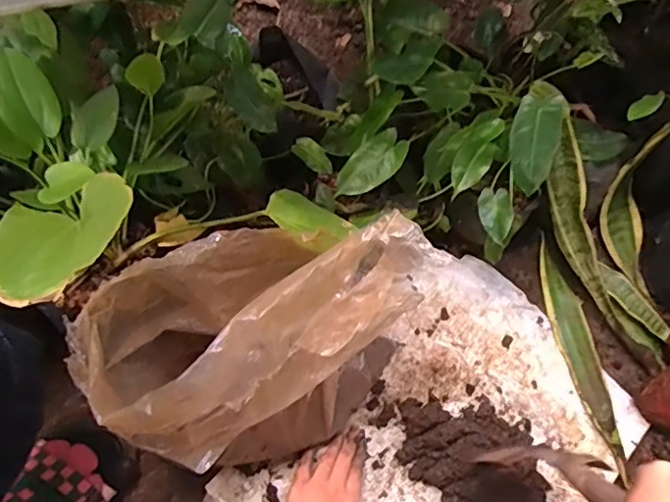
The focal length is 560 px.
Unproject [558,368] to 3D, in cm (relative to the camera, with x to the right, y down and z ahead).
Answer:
(27.1, 14.2, 67.6)

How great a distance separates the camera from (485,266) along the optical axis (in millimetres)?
735

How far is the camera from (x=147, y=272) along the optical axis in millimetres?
473

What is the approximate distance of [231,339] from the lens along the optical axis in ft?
1.430

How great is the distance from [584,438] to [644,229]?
275 mm

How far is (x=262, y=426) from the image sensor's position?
0.582m

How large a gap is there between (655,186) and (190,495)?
0.673 m

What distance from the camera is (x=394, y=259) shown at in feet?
1.575

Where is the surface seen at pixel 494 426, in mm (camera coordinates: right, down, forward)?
(185, 203, 644)

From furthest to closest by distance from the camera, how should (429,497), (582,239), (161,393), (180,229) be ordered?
(582,239) → (429,497) → (180,229) → (161,393)

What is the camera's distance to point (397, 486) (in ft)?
2.050

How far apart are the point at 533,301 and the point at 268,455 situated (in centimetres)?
37.8

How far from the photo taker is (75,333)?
0.454 meters

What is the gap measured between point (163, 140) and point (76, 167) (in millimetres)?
121

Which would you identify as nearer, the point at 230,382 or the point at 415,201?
the point at 230,382

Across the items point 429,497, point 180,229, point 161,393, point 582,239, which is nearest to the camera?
point 161,393

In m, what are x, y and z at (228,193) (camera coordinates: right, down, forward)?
(-0.124, -0.067, 0.645)

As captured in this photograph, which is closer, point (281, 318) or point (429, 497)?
point (281, 318)

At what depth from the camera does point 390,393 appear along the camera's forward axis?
65.8cm

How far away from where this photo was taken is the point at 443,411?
65.2 centimetres

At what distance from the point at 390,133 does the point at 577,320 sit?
344mm

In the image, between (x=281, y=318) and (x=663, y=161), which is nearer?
(x=281, y=318)

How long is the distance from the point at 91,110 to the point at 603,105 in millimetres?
597
